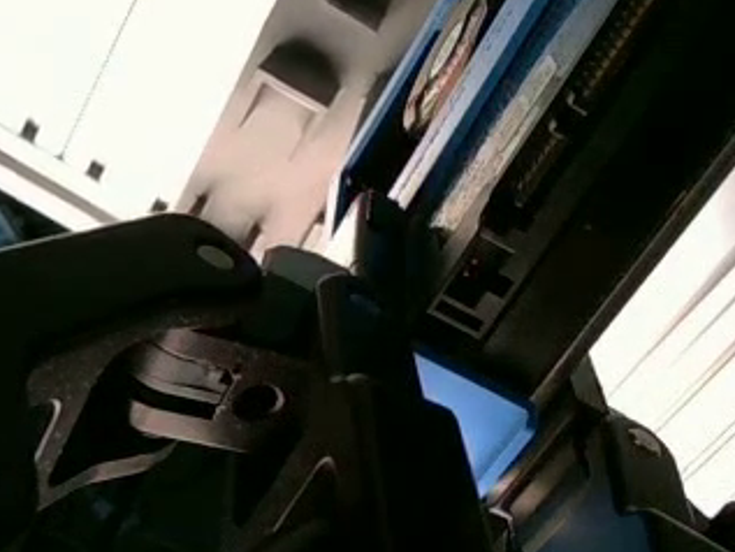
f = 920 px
* **the disk at [573, 52] distance from viewpoint:** 12.3 cm
* **the spot at pixel [105, 84] distance from viewpoint:** 49.5 cm
* **the spot at pixel [685, 40] distance from viewpoint:** 11.6 cm
* **the spot at pixel [321, 439] distance from viewpoint:** 9.9 cm
* **the spot at pixel [362, 325] distance from viewpoint:** 11.3 cm
* **the spot at pixel [297, 304] distance from viewpoint:** 12.1 cm
* **lens-to-spot at pixel [186, 91] distance:** 49.3 cm
